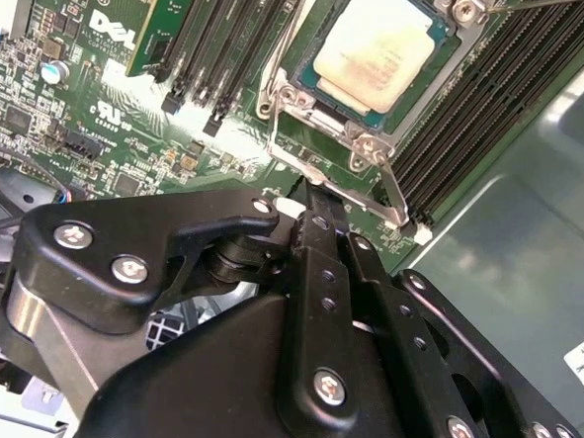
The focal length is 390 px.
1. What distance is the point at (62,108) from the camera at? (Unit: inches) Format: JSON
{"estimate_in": 7.3}
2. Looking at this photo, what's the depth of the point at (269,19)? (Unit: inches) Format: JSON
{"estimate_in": 6.6}
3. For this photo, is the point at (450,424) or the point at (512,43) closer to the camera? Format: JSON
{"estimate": "point at (450,424)"}
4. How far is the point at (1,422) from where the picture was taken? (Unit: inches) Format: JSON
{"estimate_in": 7.3}
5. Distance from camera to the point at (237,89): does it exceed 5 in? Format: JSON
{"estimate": true}
